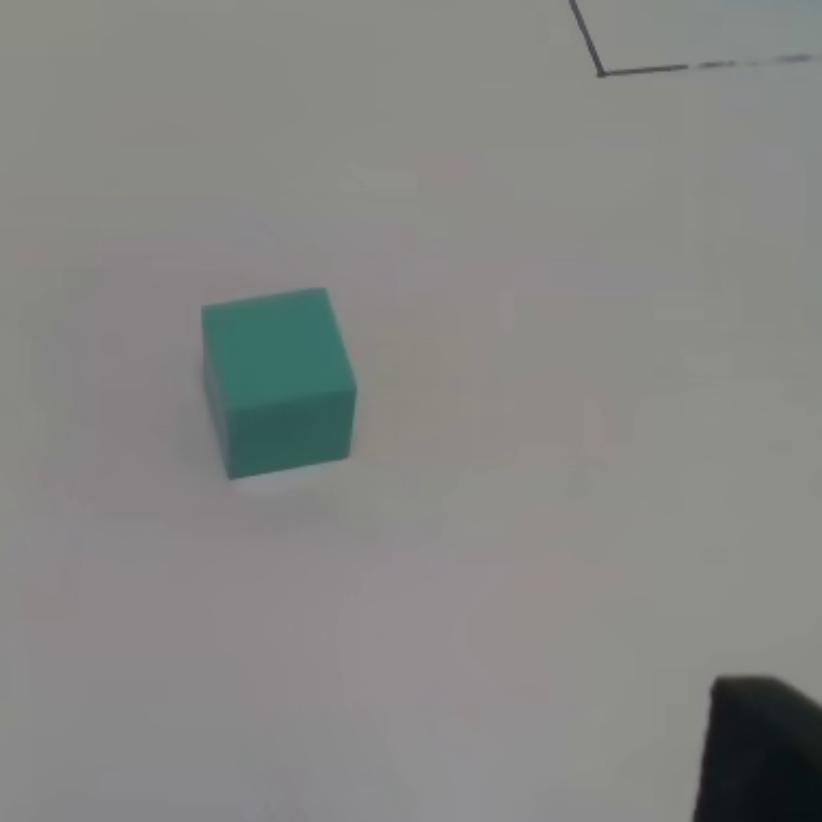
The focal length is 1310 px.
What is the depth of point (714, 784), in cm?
11.9
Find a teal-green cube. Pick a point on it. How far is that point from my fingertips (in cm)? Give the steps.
Where the fingertips would meet: pixel (286, 719), depth ≈ 12.4 cm
Teal-green cube: pixel (277, 370), depth ≈ 38.4 cm
Forward = object depth − fingertip depth = 38.4 − 12.4 = 26.0 cm
Right of the fingertips ≈ 0.5 cm
Down from the fingertips ≈ -3.9 cm
Straight-line distance = √(forward² + right² + down²) = √(26.0² + 0.5² + (-3.9)²) = 26.3 cm
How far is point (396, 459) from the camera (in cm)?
41.3
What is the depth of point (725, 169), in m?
0.498
